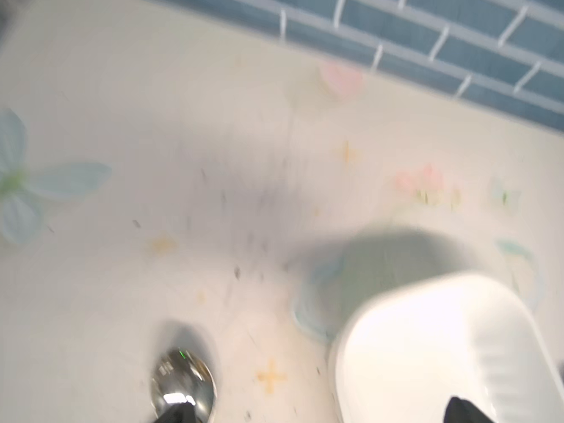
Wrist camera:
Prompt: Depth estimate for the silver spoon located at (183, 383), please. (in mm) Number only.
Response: 191

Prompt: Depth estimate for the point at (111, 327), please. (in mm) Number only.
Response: 225

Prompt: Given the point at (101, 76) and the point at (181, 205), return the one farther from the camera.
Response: point at (101, 76)

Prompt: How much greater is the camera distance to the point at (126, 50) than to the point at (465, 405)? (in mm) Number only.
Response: 255

